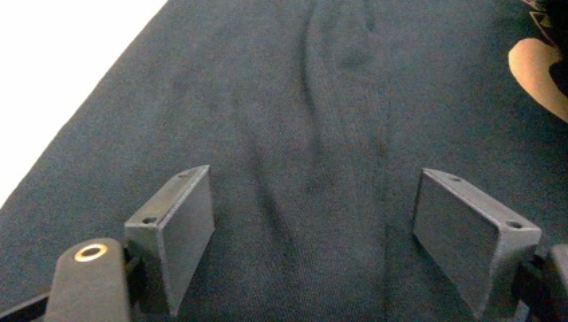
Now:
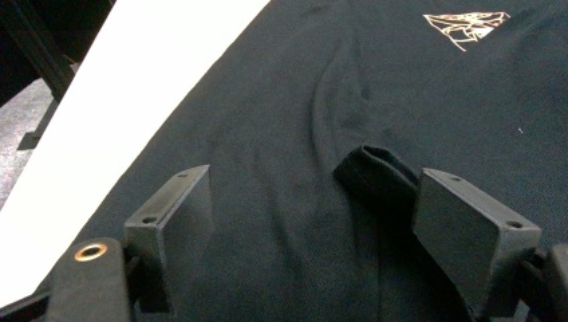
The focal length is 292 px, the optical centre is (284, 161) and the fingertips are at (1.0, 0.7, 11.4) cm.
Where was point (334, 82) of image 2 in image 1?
[332, 8]
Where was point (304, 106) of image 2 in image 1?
[296, 39]
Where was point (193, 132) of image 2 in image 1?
[155, 72]
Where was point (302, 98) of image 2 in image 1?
[292, 29]
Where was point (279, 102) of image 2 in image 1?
[264, 34]
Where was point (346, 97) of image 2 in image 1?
[347, 27]
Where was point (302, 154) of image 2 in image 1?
[293, 100]
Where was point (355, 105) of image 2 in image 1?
[358, 38]
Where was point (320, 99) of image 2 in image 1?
[316, 30]
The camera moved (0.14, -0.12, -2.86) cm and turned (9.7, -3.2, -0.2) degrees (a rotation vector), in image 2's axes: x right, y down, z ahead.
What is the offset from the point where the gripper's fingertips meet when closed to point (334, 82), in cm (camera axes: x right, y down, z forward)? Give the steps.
In image 1: (332, 8)
Lens distortion: small
With the camera's turn undone = (332, 8) rotated by (-9.7, 3.2, 0.2) degrees = (345, 65)
Shift in y = 65 - 82 = -17 px
Pixels from centre = 65 - 161 = -96 px
Depth = (focal length * move down - pixels from centre * move ahead) / shift = (292 * (-0.12) - (-96) * (-2.86)) / (-17) = (-35.04 - 274.56) / (-17) = -309.6 / (-17) = 18.2 cm
Right of the camera = (x - centre x) * depth / focal length = (334 - 284) * 18.2 / 292 = 3.1 cm
Down from the camera = (y - centre y) * depth / focal length = (82 - 161) * 18.2 / 292 = -4.9 cm
Offset = (right, down, depth) - fingertips = (3.1, -4.9, 18.2) - (1.0, 0.7, 11.4) = (2.1, -5.6, 6.8) cm
Would the fingertips close on that exact spot? no
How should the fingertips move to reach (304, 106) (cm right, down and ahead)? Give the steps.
In image 1: (296, 39)
Lens distortion: small
With the camera's turn undone = (296, 39) rotated by (-9.7, 3.2, 0.2) degrees = (312, 93)
Shift in y = 93 - 106 = -13 px
Pixels from centre = 93 - 161 = -68 px
Depth = (focal length * move down - pixels from centre * move ahead) / shift = (292 * (-0.12) - (-68) * (-2.86)) / (-13) = (-35.04 - 194.48) / (-13) = -229.52 / (-13) = 17.7 cm
Right of the camera = (x - centre x) * depth / focal length = (304 - 284) * 17.7 / 292 = 1.2 cm
Down from the camera = (y - centre y) * depth / focal length = (106 - 161) * 17.7 / 292 = -3.3 cm
Offset = (right, down, depth) - fingertips = (1.2, -3.3, 17.7) - (1.0, 0.7, 11.4) = (0.2, -4.0, 6.3) cm
Would the fingertips close on that exact spot? no
